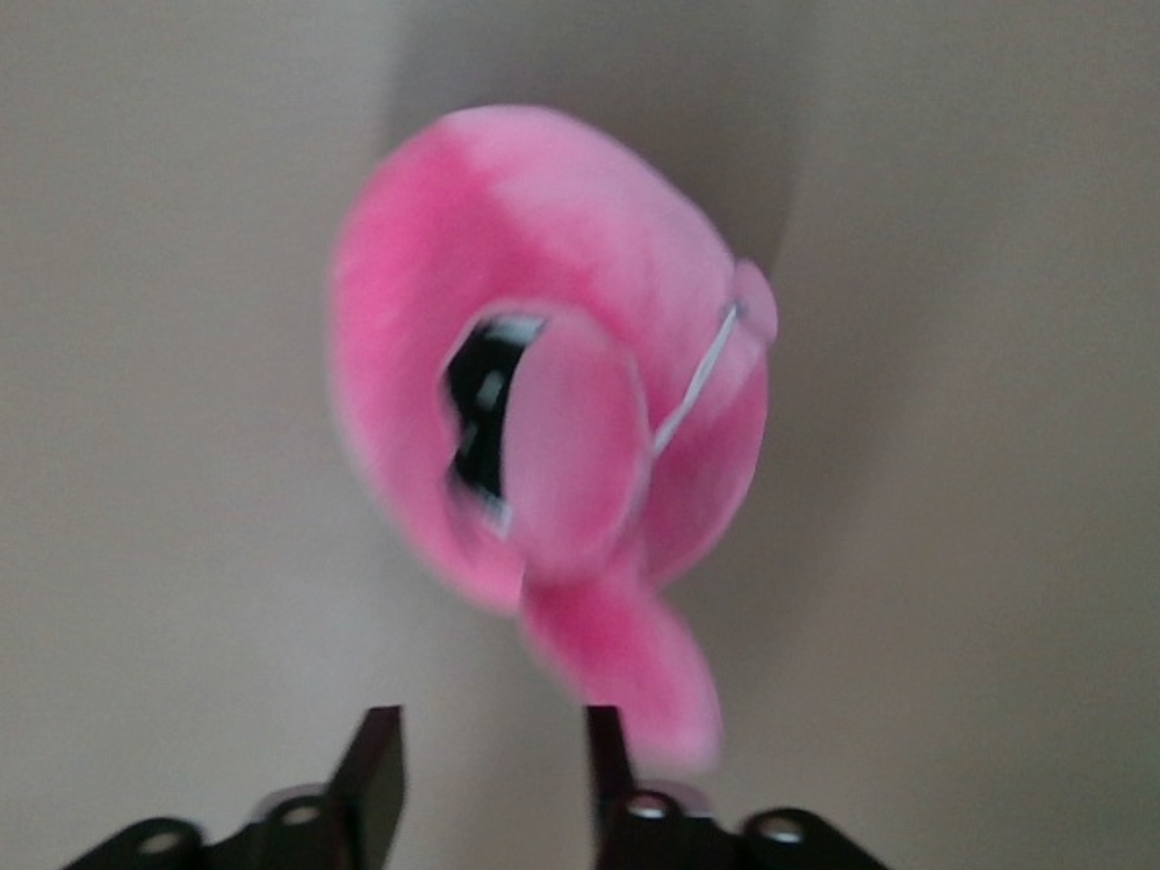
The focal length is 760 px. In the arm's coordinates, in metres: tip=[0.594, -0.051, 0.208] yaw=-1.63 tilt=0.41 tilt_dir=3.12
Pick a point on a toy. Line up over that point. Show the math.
Toy: pixel (526, 433)
Going straight down, the gripper lands at: (505, 374)
Offset right in the image: about 0.009 m
Offset up in the image: about 0.023 m, after correcting for the viewing angle (in raw pixels, the point is below the landing spot)
Image right, in the arm's axes = (cos(yaw), sin(yaw)) = (cos(-1.63), sin(-1.63)) = (-0.059, -0.998)
Image up, in the arm's axes = (-sin(yaw), cos(yaw)) = (0.998, -0.059)
Move = offset right * image right + offset up * image up = 0.009 * (-0.059, -0.998) + 0.023 * (0.998, -0.059) = (0.022, -0.010) m
Target = tip + move = (0.594, -0.051) + (0.022, -0.010) = (0.616, -0.061) m
Length of the move = sqrt(0.022^2 + (-0.010)^2) = 0.024 m
Lined up before the move (within 0.02 m)? 0.024 >= 0.02, so no
